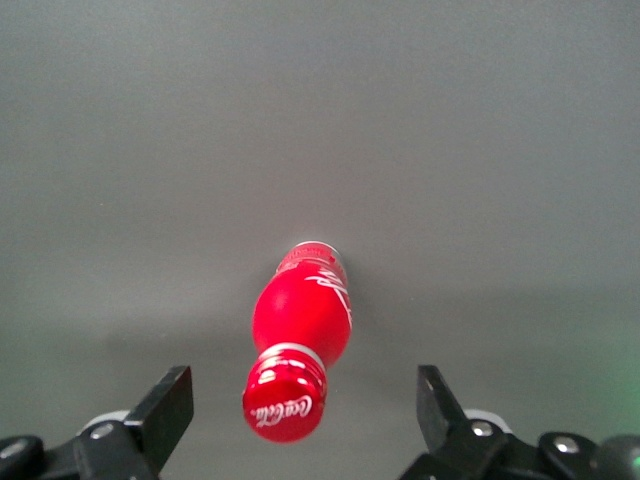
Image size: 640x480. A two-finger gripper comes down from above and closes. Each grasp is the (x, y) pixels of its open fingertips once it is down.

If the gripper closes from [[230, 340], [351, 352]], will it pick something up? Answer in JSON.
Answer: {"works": true}

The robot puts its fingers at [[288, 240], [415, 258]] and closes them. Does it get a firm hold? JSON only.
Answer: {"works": false, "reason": "misses"}

